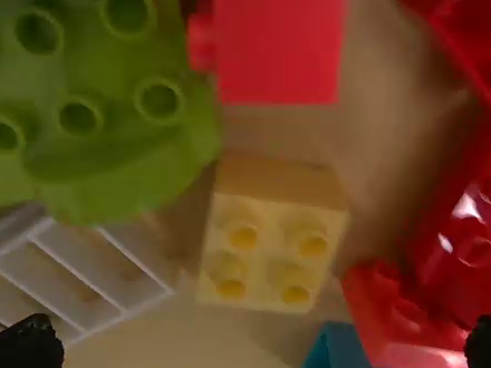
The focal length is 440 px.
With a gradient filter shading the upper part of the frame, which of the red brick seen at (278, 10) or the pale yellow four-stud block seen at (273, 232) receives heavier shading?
the red brick
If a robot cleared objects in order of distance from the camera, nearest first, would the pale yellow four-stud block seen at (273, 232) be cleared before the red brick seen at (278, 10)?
no
